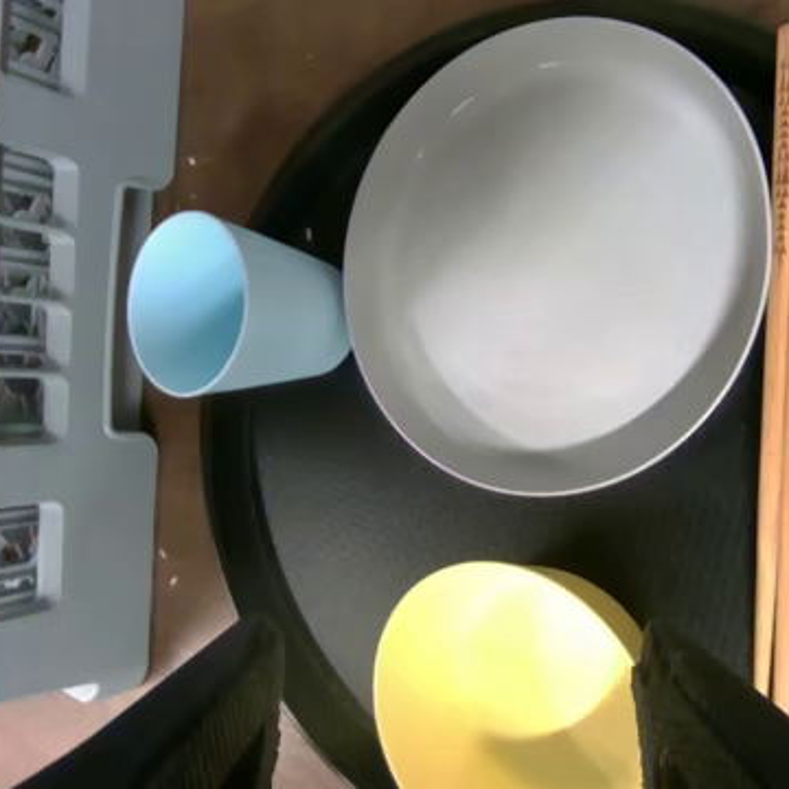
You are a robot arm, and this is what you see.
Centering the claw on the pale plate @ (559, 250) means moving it 1.7 in to the right and 0.1 in up.
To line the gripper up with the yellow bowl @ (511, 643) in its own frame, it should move 0.9 in to the right and 5.8 in down.
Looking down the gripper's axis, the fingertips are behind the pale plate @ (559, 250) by 8.8 in.
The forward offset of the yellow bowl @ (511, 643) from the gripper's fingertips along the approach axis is 6.1 in.
